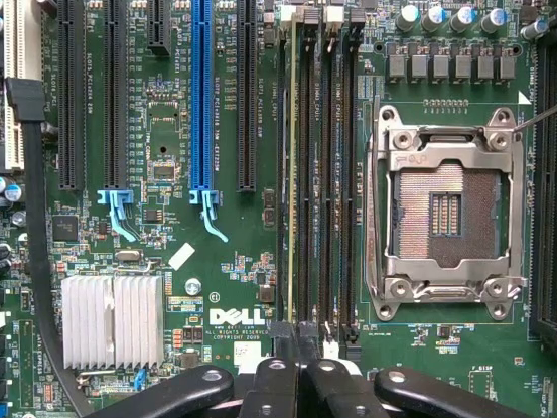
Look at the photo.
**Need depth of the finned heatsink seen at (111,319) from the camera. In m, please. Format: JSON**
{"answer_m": 0.180}

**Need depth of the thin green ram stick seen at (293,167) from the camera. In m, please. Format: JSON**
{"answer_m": 0.185}

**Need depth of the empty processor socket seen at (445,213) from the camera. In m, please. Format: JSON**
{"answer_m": 0.191}

